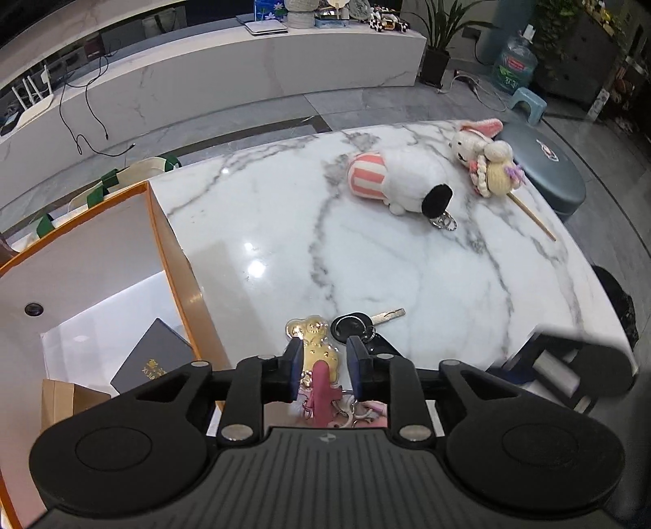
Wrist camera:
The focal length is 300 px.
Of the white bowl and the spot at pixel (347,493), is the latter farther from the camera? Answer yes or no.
I can't answer that: there isn't a white bowl in the photo.
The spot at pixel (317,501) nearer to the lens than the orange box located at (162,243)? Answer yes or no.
yes
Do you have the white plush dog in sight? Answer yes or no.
yes
